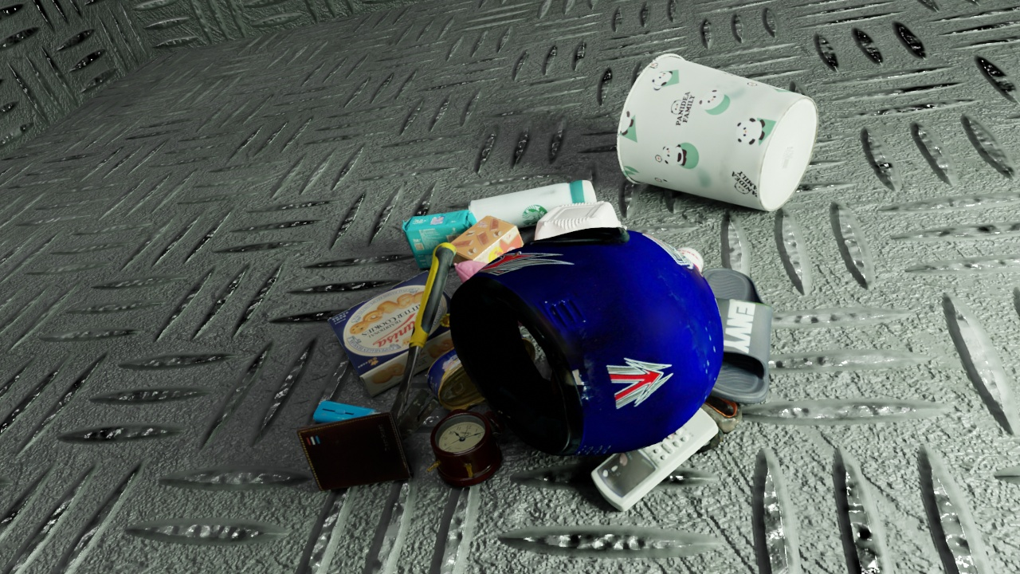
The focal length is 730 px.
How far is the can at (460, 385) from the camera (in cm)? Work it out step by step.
Opposite edges: (443, 407), (525, 339)
True size across the view ≈ 14.5 cm
Size in the image = √((525 − 443)² + (407 − 339)²) = 107 px
Distance from the camera = focal length × true size ÷ size in the image = 730 × 14.5 ÷ 107 = 98.9 cm
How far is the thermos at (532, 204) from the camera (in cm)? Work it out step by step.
Opposite edges: (474, 218), (595, 194)
True size across the view ≈ 22.1 cm
Size in the image = √((595 − 474)² + (218 − 194)²) = 123 px
Distance from the camera = focal length × true size ÷ size in the image = 730 × 22.1 ÷ 123 = 131.2 cm
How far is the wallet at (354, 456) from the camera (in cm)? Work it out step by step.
Opposite edges: (307, 462), (402, 444)
True size across the view ≈ 11.8 cm
Size in the image = √((402 − 307)² + (462 − 444)²) = 97 px
Distance from the camera = focal length × true size ÷ size in the image = 730 × 11.8 ÷ 97 = 88.8 cm
